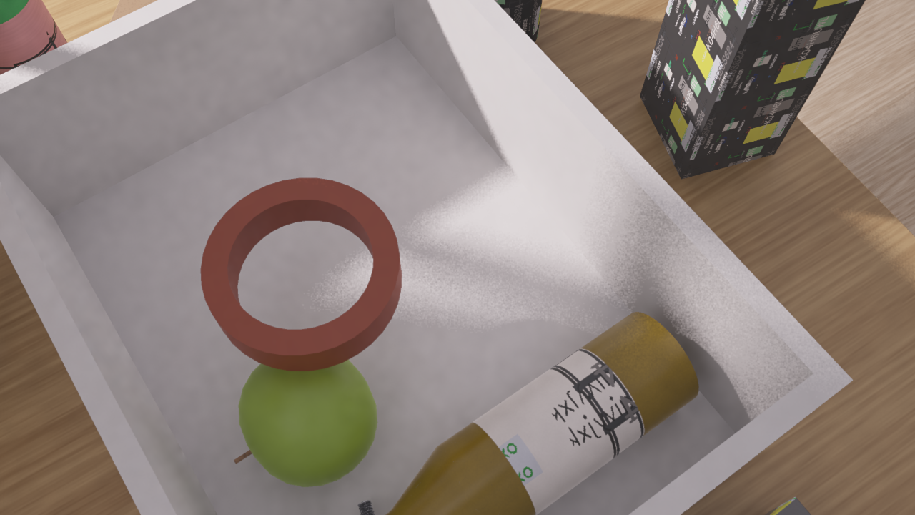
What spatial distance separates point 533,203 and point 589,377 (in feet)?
0.512

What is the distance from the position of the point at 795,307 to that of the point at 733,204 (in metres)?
0.081

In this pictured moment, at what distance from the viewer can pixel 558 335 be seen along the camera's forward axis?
53.4cm

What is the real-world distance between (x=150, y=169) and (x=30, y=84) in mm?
119

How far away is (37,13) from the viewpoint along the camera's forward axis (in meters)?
0.551

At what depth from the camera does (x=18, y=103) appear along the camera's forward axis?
486mm

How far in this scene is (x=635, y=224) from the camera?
1.555 ft

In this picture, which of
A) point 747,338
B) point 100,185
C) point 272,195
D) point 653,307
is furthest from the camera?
point 100,185

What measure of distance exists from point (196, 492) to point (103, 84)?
9.73 inches

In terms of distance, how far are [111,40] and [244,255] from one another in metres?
0.150

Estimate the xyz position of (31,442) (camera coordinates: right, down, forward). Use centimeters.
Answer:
(-25.3, 11.0, 50.7)

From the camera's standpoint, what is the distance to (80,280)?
1.697ft

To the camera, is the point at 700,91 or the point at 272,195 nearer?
the point at 272,195

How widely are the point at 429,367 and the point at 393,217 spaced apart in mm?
109

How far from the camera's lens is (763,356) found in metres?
0.430

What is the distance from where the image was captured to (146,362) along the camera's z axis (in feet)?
1.726

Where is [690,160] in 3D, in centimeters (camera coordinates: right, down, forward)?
(15.6, -6.5, 56.8)

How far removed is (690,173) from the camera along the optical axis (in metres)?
0.584

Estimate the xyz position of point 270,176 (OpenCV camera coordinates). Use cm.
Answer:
(-12.9, -5.6, 58.7)

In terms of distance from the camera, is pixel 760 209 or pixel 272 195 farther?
pixel 760 209

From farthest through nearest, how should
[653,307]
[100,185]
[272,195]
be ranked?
[100,185] → [653,307] → [272,195]

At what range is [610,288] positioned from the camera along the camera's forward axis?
54.8 cm

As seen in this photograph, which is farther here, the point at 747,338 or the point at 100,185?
the point at 100,185
